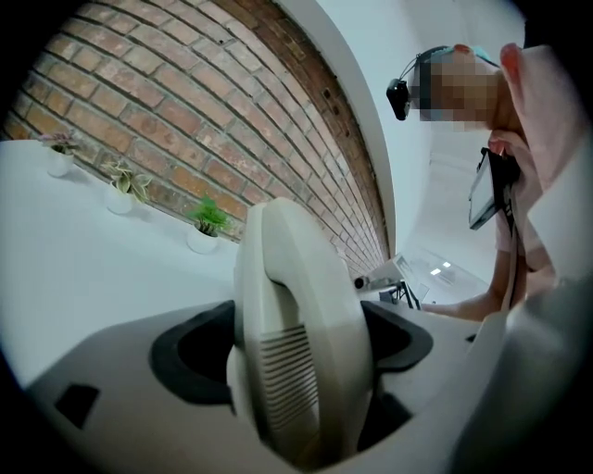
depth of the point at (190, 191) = 28.4 cm
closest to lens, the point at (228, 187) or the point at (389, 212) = the point at (228, 187)
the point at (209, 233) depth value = 24.1 cm
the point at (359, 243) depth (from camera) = 103.9 cm
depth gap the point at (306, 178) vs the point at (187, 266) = 29.7 cm
